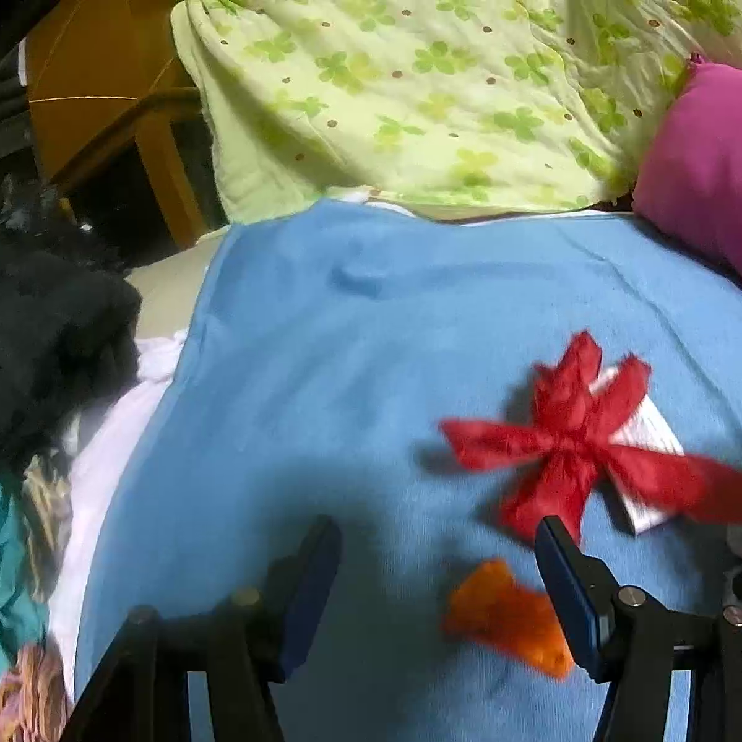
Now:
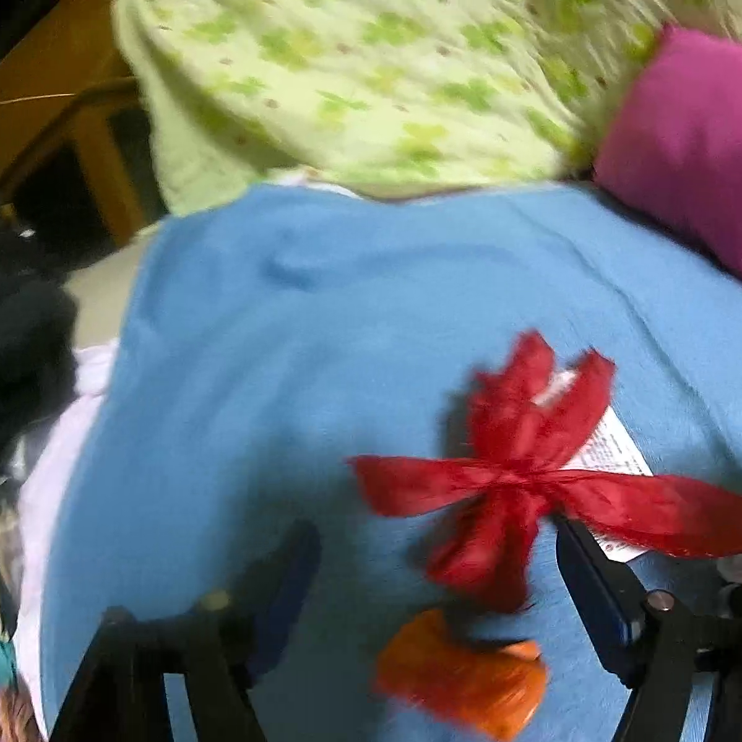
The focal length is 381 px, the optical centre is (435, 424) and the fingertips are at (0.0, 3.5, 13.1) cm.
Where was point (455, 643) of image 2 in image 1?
[520, 584]
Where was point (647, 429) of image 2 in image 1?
[678, 419]
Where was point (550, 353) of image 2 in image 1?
[598, 351]
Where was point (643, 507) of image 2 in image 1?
[674, 478]
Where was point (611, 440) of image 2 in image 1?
[649, 422]
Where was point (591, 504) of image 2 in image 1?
[632, 471]
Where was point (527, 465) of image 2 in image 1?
[581, 435]
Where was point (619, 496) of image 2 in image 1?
[654, 468]
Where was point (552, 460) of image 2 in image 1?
[601, 433]
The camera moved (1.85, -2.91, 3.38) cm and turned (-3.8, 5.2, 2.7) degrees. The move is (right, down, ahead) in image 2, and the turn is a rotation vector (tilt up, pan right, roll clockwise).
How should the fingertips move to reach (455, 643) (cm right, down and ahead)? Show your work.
In image 1: (520, 584)
Lens distortion: too large to triangulate
Depth by eye ≈ 14.9 cm
Right of the camera ≈ 0.9 cm
Down from the camera ≈ 9.7 cm
Offset = (right, down, depth) - fingertips = (0.9, 9.7, 14.9) - (0.0, 3.5, 13.1) = (0.9, 6.2, 1.8) cm
Would closing now pinch that exact spot? no
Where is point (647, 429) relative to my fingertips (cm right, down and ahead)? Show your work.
In image 1: (678, 419)
Lens distortion: too large to triangulate
Depth by eye ≈ 20.5 cm
Right of the camera ≈ 12.8 cm
Down from the camera ≈ 0.3 cm
Offset = (right, down, depth) - fingertips = (12.8, 0.3, 20.5) - (0.0, 3.5, 13.1) = (12.8, -3.2, 7.4) cm
Would closing now pinch that exact spot? no
